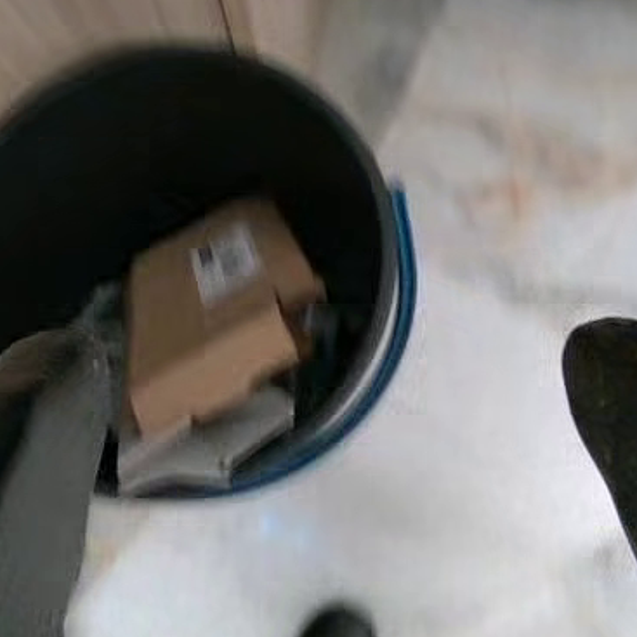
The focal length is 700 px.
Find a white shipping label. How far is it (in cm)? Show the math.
Position in the image: (228, 262)
Endpoints: (197, 279), (254, 246)
Size in pixels = sqrt((254 - 197)^2 + (279 - 246)^2) = 66 px
Actual size ≈ 4.8 cm
Distance from the camera = focal length * actual size / size in pixels = 700 * 4.8 / 66 = 50.9 cm
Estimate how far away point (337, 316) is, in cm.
49.3
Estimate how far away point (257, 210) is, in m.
0.556
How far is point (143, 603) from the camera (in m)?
0.672
